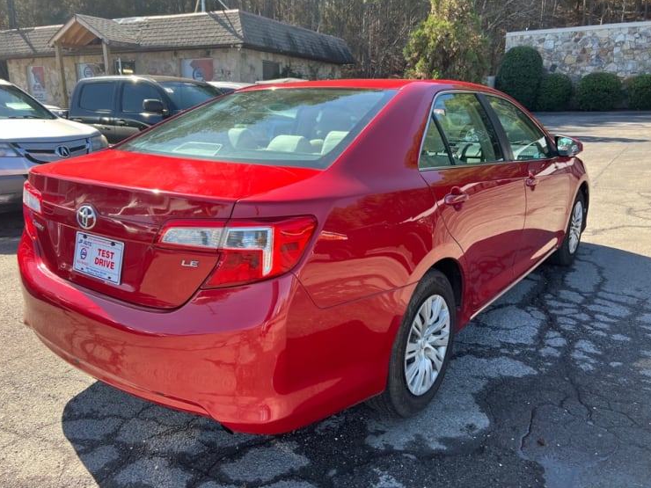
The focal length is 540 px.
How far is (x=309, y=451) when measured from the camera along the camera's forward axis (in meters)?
2.48

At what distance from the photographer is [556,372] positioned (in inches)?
126

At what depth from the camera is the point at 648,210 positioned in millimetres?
7104

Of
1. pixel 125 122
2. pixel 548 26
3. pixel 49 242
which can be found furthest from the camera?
pixel 548 26

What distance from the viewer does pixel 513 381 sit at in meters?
3.10

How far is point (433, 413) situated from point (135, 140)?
7.24 feet

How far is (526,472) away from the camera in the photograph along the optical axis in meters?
2.35

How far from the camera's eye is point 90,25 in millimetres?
16140

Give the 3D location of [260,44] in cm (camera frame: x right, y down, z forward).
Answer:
(-233, -719, 1956)

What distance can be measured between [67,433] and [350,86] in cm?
235

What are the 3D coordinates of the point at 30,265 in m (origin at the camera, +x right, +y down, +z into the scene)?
(-1.40, 0.10, 2.55)

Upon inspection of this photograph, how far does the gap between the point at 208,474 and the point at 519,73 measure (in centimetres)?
2734

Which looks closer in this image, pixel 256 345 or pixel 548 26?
pixel 256 345

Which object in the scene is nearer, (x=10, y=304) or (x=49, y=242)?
(x=49, y=242)

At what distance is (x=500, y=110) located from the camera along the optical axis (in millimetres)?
3786

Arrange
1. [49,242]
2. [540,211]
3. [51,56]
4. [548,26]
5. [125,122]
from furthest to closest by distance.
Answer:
[548,26], [51,56], [125,122], [540,211], [49,242]

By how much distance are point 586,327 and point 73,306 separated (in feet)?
10.8

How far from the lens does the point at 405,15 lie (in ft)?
106

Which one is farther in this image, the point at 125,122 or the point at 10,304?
the point at 125,122

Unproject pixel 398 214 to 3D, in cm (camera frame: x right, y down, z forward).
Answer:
(32, -13, 238)

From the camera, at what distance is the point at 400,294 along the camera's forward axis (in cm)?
238

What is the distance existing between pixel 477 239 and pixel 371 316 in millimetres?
1072

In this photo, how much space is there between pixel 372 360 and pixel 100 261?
1.20 meters
